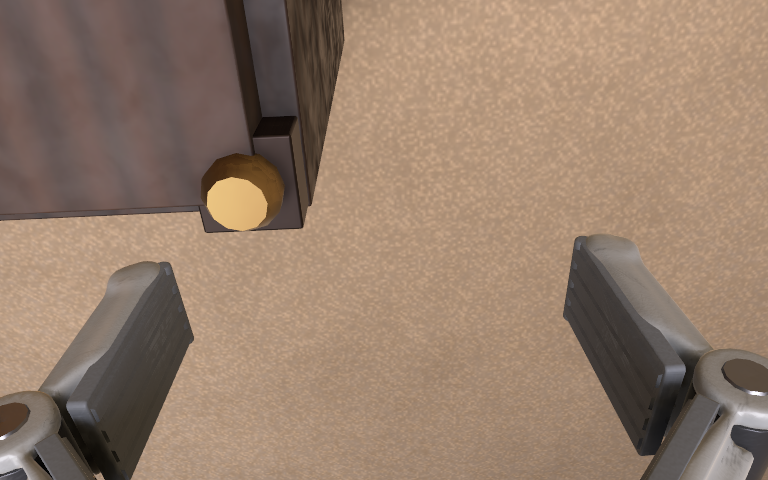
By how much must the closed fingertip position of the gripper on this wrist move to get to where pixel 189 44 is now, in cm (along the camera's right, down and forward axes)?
(-10.2, -11.7, 15.4)

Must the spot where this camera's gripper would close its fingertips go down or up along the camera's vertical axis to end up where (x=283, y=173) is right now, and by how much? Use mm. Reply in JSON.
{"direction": "up", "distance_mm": 53}

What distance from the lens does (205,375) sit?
1.504 metres

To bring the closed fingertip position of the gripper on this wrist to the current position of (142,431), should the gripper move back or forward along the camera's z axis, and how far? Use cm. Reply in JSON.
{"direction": "back", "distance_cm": 2.6}

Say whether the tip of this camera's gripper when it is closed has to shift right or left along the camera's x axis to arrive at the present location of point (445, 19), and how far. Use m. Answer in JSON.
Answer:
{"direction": "right", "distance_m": 0.119}

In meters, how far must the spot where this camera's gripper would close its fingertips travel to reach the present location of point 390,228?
1.132

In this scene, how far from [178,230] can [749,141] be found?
4.236 ft

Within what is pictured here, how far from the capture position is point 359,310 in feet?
4.574

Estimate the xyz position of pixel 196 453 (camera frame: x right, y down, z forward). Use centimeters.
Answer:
(-58.3, 66.4, 167.8)

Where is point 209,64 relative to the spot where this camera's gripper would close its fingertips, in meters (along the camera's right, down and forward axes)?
(-0.093, -0.108, 0.159)

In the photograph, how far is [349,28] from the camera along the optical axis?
1.033 metres

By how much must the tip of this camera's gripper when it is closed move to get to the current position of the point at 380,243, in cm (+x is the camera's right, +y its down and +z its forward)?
(-0.6, -0.3, 115.3)

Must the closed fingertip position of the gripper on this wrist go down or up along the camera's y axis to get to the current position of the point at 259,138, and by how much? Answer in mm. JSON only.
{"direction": "up", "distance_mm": 73}

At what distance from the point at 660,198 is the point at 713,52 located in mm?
325

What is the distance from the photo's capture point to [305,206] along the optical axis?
369 millimetres

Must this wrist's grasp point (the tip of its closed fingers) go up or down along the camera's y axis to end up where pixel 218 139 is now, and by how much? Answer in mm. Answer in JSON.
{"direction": "up", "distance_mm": 71}

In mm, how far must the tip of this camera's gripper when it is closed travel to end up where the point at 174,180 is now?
237

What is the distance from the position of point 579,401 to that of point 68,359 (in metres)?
1.681

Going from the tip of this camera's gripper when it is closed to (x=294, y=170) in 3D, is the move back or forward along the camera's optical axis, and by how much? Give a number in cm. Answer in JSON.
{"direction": "forward", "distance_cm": 19.9}

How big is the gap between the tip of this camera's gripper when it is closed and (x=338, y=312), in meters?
1.278
